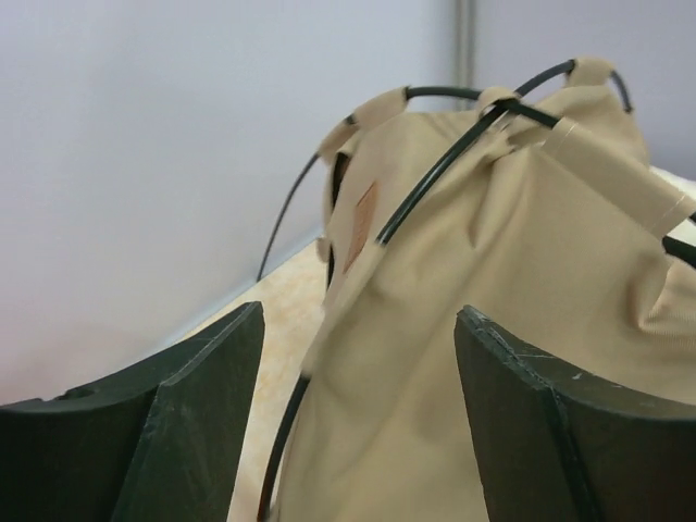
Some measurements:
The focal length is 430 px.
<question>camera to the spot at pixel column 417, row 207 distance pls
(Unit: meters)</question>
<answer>0.227 m</answer>
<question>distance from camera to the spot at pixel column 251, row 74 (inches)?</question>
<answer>21.9 in</answer>
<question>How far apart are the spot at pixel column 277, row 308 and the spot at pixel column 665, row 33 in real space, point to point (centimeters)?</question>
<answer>65.9 cm</answer>
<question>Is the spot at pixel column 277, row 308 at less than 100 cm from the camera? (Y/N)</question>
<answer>Y</answer>
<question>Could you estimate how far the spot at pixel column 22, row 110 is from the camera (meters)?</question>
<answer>0.418 m</answer>
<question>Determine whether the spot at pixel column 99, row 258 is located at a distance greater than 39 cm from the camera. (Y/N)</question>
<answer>Y</answer>
